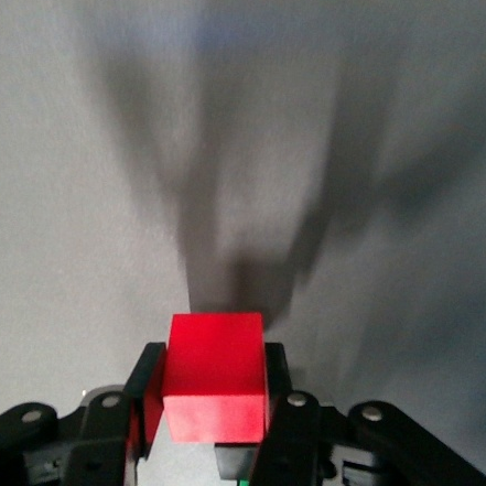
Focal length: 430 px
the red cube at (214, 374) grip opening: 0.034 m
